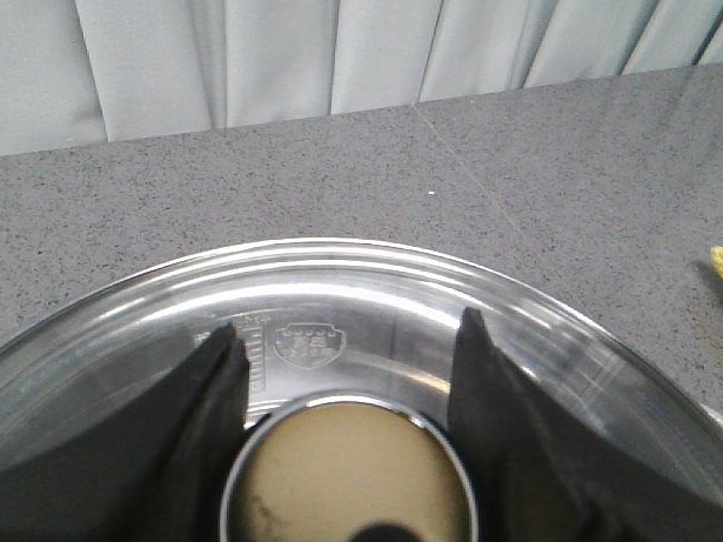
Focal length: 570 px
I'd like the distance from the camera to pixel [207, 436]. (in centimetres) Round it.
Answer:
Its depth is about 9 centimetres.
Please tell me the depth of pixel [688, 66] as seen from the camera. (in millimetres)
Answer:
Close to 680 millimetres.
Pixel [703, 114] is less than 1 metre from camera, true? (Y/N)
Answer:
Y.
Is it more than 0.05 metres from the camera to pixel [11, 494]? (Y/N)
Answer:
Y.
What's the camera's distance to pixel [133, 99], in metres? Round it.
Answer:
Roughly 0.43 metres from the viewpoint.
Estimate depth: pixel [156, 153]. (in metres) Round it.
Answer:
Its depth is about 0.45 metres.
